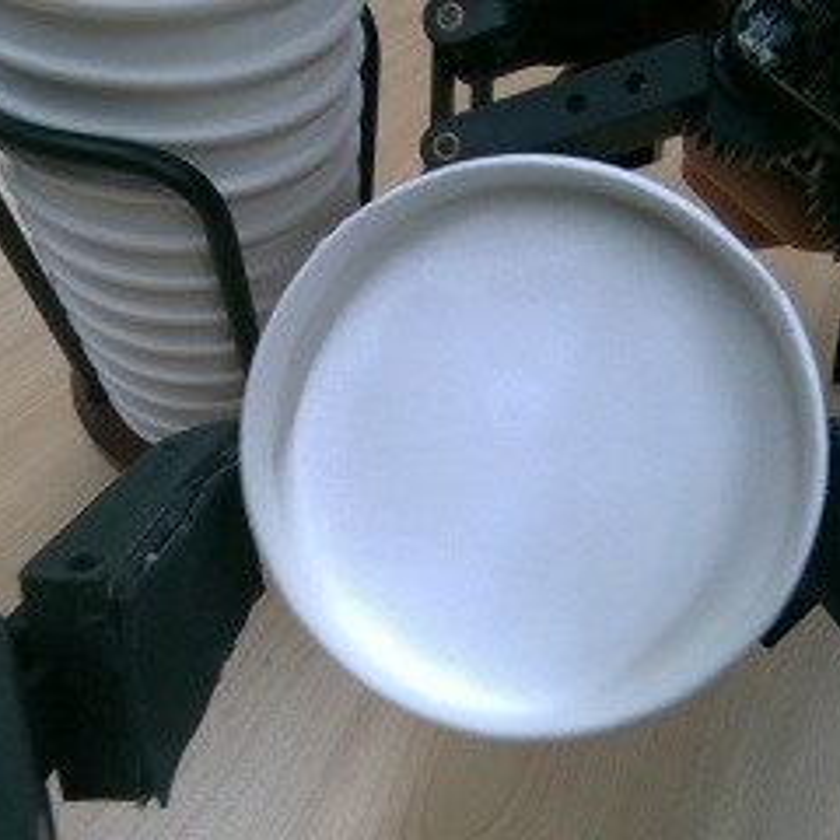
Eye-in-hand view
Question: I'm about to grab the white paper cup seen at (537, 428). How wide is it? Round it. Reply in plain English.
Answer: The estimated width of the white paper cup seen at (537, 428) is 6 cm.

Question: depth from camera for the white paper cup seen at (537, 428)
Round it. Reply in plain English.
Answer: From where the picture was taken, the white paper cup seen at (537, 428) is about 8 cm away.

